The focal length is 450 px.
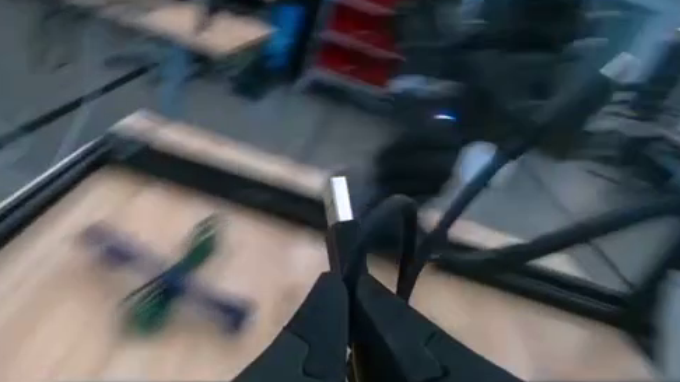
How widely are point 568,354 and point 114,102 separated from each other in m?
2.818

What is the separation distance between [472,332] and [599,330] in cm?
23.1

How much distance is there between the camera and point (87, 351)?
12.14 inches

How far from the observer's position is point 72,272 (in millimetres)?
368

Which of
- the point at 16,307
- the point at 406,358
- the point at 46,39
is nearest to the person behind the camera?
the point at 406,358

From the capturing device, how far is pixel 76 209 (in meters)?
0.443

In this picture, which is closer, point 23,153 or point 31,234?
point 31,234

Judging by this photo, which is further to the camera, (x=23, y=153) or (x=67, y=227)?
(x=23, y=153)

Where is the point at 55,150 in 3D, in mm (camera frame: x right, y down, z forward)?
(-1370, -197, 2091)

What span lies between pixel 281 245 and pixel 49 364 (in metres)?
0.271

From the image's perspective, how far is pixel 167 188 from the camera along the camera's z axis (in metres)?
0.538

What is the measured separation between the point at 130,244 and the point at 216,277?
9.0 centimetres

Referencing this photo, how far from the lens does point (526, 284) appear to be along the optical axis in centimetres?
62.1

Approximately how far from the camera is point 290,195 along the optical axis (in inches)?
23.91

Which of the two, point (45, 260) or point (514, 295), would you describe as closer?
point (45, 260)

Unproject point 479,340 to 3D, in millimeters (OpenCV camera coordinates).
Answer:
(151, 164, 496)

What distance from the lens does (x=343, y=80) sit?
12.555ft

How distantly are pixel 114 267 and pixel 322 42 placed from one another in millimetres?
3530

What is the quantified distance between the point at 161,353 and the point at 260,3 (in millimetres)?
3546

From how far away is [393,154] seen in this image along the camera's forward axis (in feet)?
1.776

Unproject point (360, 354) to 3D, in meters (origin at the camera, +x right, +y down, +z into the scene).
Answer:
(0.004, 0.032, 0.086)

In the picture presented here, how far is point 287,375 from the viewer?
5.9 cm

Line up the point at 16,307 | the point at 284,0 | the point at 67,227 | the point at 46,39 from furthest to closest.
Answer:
the point at 284,0 > the point at 46,39 > the point at 67,227 > the point at 16,307
